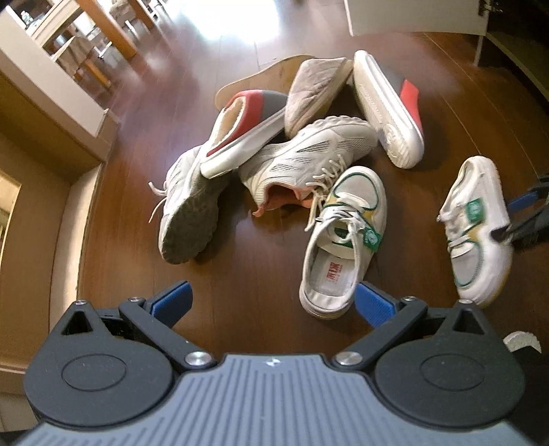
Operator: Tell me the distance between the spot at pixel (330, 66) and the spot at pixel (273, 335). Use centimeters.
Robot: 50 cm
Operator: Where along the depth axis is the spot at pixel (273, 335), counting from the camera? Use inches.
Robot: 15 in
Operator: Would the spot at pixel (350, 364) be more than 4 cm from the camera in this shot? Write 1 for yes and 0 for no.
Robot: 1
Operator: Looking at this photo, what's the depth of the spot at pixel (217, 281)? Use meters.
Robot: 0.44 m
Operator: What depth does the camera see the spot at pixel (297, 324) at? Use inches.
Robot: 15 in
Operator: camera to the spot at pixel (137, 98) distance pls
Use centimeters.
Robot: 83 cm
